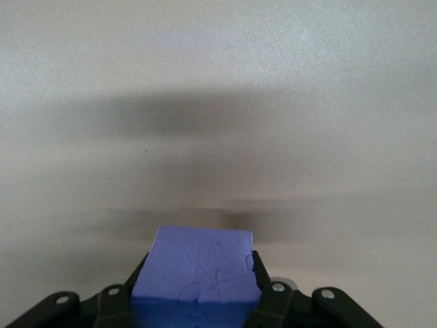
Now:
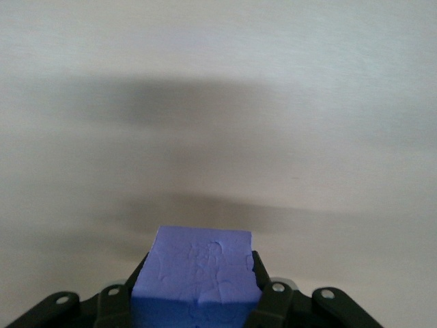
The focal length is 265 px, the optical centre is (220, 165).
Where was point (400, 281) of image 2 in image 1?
[285, 244]
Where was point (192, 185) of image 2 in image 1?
[48, 177]
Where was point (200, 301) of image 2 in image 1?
moved
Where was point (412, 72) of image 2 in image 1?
[218, 17]
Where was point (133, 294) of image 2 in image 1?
on the gripper
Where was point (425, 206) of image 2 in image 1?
[283, 159]
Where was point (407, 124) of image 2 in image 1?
[233, 73]
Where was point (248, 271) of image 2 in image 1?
on the gripper
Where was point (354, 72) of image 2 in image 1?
[159, 29]
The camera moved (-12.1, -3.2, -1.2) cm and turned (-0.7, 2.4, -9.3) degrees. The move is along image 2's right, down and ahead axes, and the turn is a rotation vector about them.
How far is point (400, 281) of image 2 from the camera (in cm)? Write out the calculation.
In image 1: (285, 244)
Lens distortion: small
Corrected for the turn = (285, 244) rotated by (0.7, -2.4, 9.3) degrees = (260, 248)
Parallax in x = 260 − 400 = -140 px
Pixels from centre = 260 − 220 = 40 px
Depth = (focal length × move right − pixels from centre × move ahead) / parallax = (265 × (-12.1) − 40 × (-1.2)) / (-140) = (-3206.5 − (-48)) / (-140) = -3158.5 / (-140) = 22.6 cm
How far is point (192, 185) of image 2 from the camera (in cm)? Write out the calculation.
In image 1: (48, 177)
Lens distortion: small
Corrected for the turn = (48, 177) rotated by (0.7, -2.4, 9.3) degrees = (32, 144)
Parallax in x = 32 − 192 = -160 px
Pixels from centre = 32 − 220 = -188 px
Depth = (focal length × move right − pixels from centre × move ahead) / parallax = (265 × (-12.1) − (-188) × (-1.2)) / (-160) = (-3206.5 − 225.6) / (-160) = -3432.1 / (-160) = 21.5 cm
